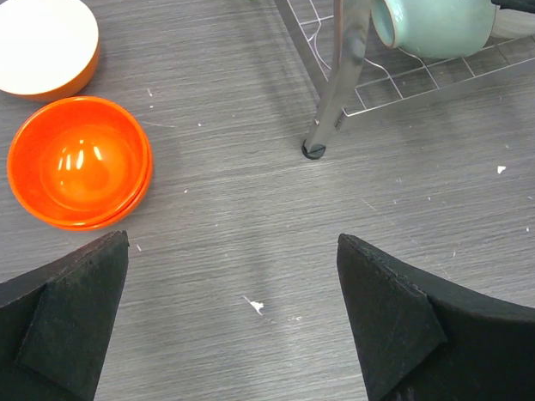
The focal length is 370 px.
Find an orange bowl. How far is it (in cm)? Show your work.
Location: (79, 158)
Edge pixels: (29, 212), (128, 112)
Size in the image = √((128 - 29)² + (212 - 112)²) = 141 px
Actual size ≈ 11.1 cm
Depth = focal length × actual size / size in the image = 370 × 11.1 / 141 = 29.1 cm
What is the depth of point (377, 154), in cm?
37.3
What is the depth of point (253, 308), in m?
0.332
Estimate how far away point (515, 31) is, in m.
0.326
